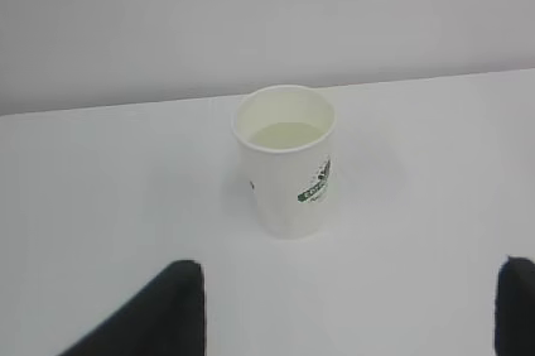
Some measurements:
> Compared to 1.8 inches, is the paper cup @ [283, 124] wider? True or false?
true
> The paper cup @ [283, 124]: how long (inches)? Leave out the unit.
5.0
